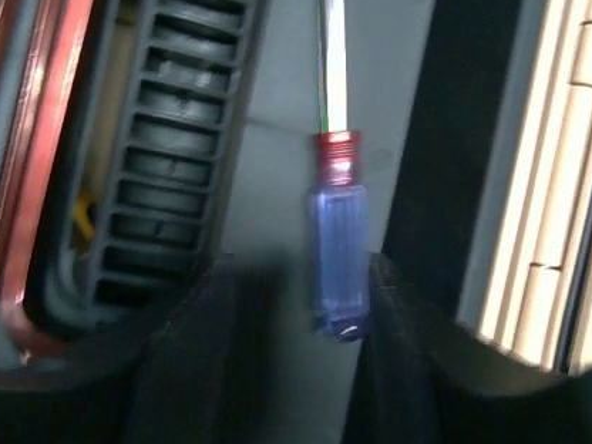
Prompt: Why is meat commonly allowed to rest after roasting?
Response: Resting allows the juices to redistribute, so that less liquid is lost when the meat is carved.

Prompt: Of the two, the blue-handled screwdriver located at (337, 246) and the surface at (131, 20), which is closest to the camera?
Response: the surface at (131, 20)

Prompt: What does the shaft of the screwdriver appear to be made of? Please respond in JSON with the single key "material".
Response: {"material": "metal"}

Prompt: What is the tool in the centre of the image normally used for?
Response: It is normally used for tightening or loosening screws.

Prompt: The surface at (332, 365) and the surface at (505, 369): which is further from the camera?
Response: the surface at (332, 365)

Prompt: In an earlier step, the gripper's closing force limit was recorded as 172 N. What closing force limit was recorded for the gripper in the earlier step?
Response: The recorded closing force limit was 172 N.

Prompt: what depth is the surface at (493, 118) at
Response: roughly 16.9 centimeters

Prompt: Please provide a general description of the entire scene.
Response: A screwdriver with a blue and red handle lies on a dark grey surface, with its handle pointing towards the bottom of the view. To the left is a black slotted structure beside a reddish curved edge, and to the right are pale, cream-coloured strips. Dark, blurred shapes occupy the lower edge of the image.

